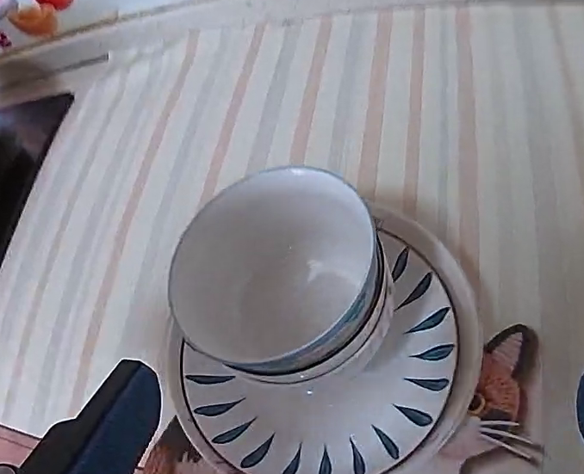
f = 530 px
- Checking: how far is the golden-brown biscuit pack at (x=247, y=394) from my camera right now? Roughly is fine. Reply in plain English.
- I can't find the golden-brown biscuit pack in this picture.
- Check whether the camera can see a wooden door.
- no
